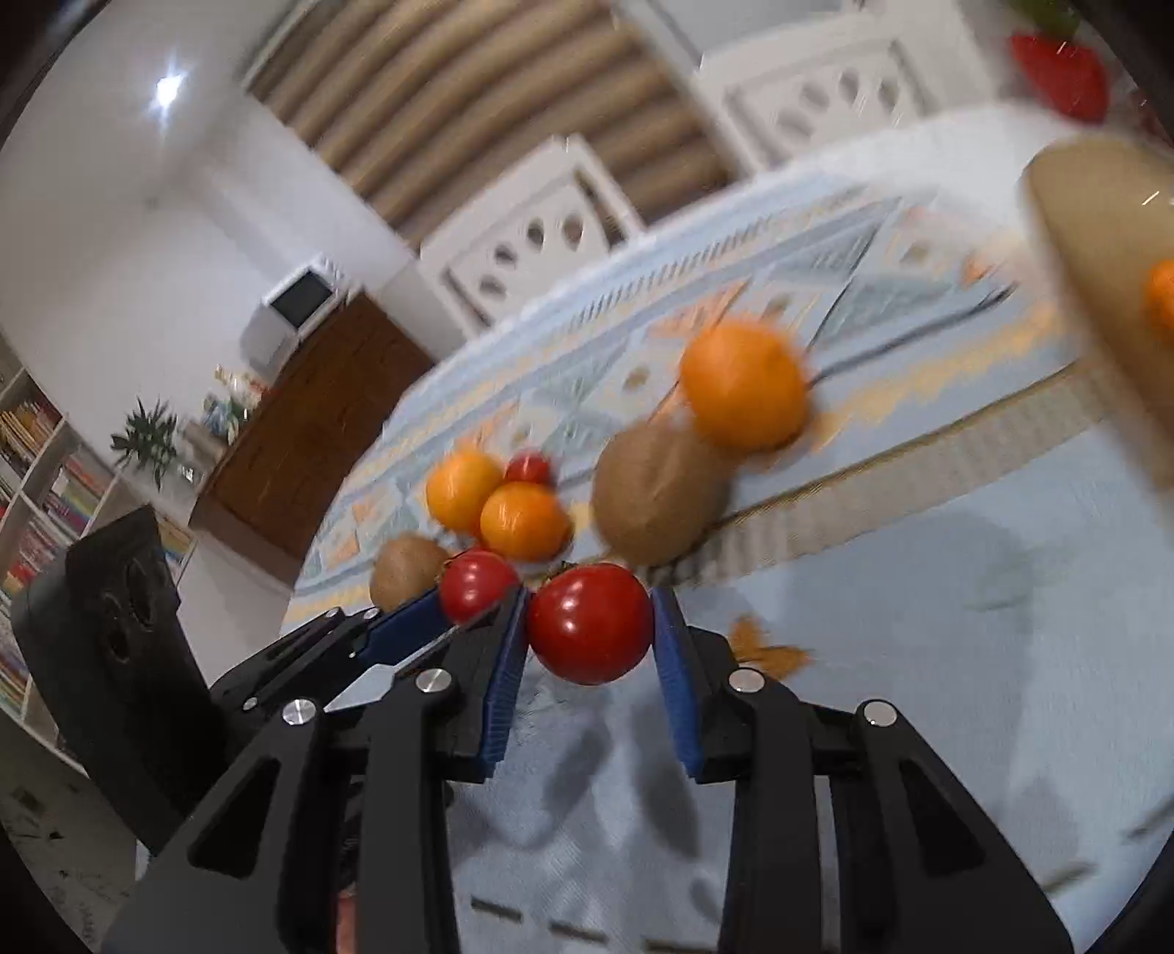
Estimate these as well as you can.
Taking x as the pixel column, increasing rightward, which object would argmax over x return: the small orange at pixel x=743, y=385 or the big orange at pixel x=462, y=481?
The small orange

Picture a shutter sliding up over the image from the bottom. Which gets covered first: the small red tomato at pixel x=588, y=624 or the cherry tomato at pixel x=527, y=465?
The small red tomato

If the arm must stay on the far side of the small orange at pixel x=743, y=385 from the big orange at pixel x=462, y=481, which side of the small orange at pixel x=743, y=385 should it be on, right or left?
Right

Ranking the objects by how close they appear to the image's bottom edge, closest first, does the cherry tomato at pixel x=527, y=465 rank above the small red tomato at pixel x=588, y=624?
No

